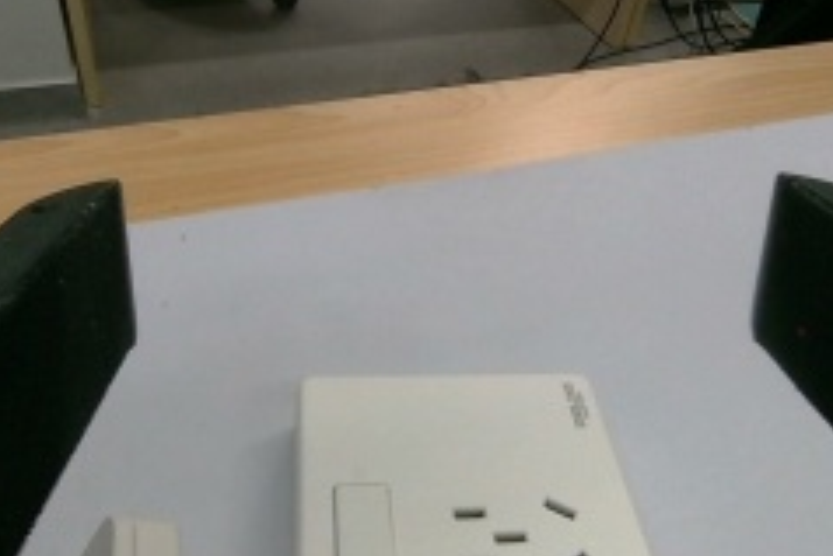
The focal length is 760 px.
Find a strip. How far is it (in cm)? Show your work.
Location: (467, 487)
Endpoints: (299, 482), (621, 482)
Span in the image = 621 - 299 = 322 px
Real span: about 8.4 cm
Depth = focal length * real span / span in the image = 760 * 8.4 / 322 = 19.8 cm
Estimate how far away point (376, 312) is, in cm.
27.2
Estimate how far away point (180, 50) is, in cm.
160.7
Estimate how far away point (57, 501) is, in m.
0.209
